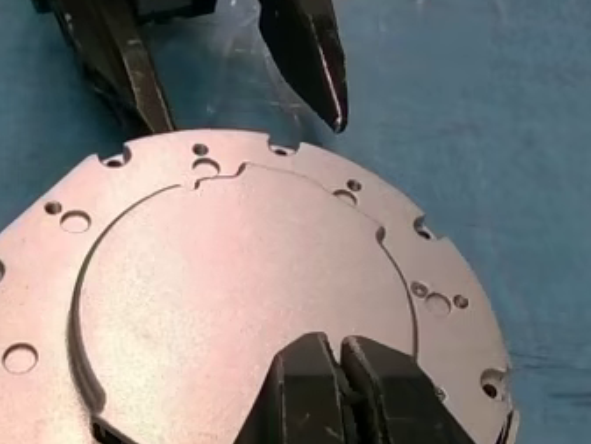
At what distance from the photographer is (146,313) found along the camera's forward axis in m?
0.107

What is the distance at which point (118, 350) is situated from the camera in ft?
0.334

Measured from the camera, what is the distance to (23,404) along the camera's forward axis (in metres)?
0.099

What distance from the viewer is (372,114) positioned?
22.7 cm

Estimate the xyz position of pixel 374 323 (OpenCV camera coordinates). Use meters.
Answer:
(0.013, 0.017, 0.113)

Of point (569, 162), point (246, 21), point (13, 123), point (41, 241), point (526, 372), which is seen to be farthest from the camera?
point (246, 21)

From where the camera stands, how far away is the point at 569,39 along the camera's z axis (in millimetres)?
281

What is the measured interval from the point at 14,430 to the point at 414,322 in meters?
0.066

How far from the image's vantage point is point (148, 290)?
0.110 meters

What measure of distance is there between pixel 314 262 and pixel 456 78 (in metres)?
0.151

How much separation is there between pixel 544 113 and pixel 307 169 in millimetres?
131

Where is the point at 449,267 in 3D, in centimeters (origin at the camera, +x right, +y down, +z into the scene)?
(2.9, 0.9, 13.2)

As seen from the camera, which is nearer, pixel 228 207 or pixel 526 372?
pixel 228 207

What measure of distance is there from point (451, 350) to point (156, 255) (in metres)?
0.052

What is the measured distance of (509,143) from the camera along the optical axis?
227mm

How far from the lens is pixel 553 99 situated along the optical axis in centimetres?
25.0

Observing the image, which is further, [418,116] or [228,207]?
[418,116]

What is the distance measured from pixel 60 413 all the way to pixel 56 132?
4.73 inches

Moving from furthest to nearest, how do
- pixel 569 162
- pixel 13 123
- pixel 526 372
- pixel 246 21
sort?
pixel 246 21, pixel 569 162, pixel 13 123, pixel 526 372

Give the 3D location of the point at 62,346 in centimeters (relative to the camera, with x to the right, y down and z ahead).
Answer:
(-3.7, 2.0, 10.6)

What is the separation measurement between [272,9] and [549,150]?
98 mm

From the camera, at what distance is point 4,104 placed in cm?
20.6

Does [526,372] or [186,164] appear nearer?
[186,164]
